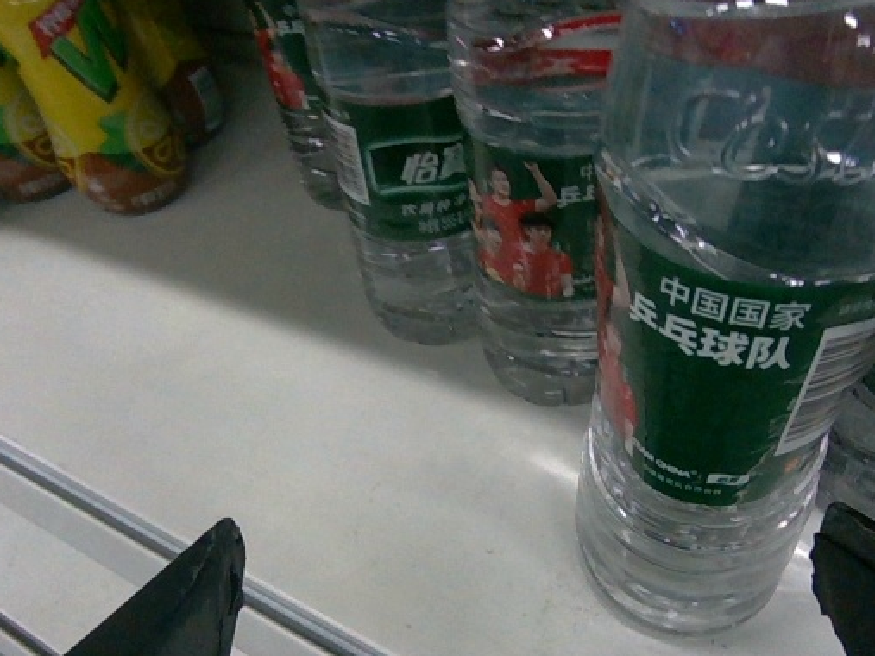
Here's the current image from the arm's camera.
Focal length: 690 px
Determine the left-right offset of the green wrap label at pixel (399, 156) from the fingertips.
3.2 centimeters left

How far must I push the gripper forward so the fingertips line up with the green wrap label at pixel (399, 156)?
16.3 centimeters

